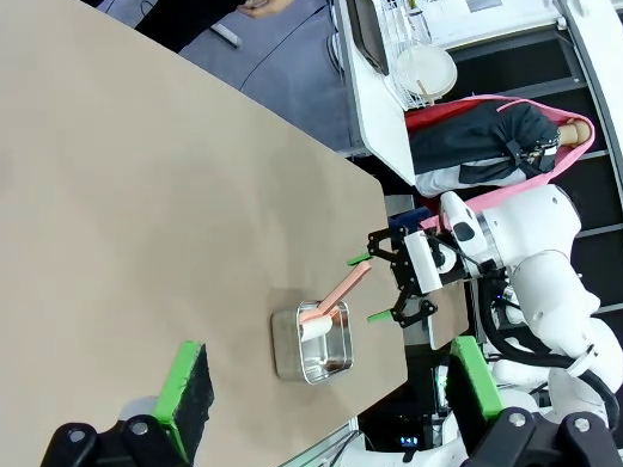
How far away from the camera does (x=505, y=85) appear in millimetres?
4542

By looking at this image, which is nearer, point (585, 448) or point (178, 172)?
point (585, 448)

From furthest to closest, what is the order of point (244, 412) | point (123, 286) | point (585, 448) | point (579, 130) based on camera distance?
point (579, 130), point (244, 412), point (123, 286), point (585, 448)

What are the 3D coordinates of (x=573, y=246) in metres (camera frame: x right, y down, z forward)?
(2.841, 0.148, 4.133)

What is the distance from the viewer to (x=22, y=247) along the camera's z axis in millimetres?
326

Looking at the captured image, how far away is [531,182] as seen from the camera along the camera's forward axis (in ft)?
6.060

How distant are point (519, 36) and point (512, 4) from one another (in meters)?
0.410

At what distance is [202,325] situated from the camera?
1.696 feet

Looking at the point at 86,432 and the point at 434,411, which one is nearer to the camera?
the point at 86,432

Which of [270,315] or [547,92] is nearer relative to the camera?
[270,315]

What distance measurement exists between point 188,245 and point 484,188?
5.855ft

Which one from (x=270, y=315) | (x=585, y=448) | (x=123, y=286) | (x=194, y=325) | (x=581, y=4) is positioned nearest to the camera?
(x=585, y=448)

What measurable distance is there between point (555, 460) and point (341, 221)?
2.840 feet

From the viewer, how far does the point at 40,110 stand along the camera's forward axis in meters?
0.357

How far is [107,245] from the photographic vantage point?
41.4 cm

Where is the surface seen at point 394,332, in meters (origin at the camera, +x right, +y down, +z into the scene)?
(0.222, 0.268, 1.139)

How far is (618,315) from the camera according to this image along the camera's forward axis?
3792 mm

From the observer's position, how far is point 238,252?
611mm

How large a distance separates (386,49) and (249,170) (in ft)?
4.369

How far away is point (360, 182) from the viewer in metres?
1.117

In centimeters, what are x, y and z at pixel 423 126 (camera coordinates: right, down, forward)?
(53.3, -51.2, 197.9)

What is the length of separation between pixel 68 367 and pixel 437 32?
5.352 metres

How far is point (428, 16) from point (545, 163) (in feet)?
12.295
